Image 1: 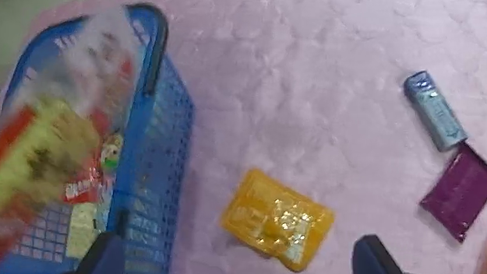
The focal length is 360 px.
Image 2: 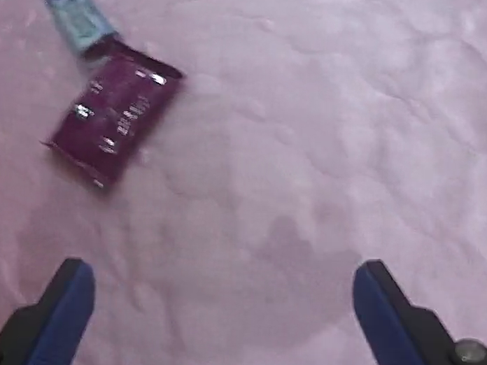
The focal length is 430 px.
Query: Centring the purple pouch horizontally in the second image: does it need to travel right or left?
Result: Right.
